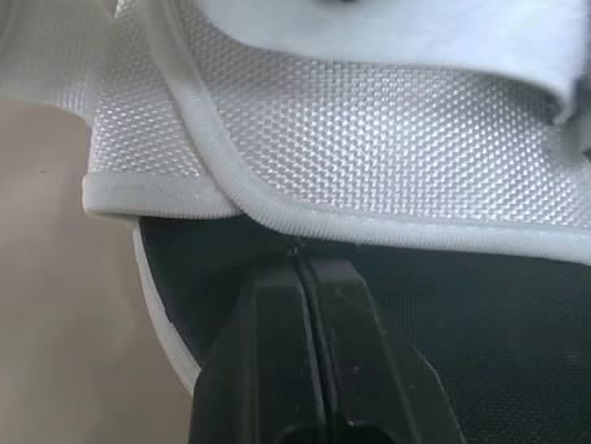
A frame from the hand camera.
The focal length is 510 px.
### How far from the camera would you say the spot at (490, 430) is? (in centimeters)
About 8.6 centimeters.

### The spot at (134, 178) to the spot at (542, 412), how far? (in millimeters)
About 84 millimeters.

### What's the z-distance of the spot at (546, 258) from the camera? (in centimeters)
About 10.0 centimeters.

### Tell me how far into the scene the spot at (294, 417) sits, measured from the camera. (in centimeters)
About 5.5 centimeters.

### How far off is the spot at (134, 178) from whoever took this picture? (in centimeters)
About 9.4 centimeters.

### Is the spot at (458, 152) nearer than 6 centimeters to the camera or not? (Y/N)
N.

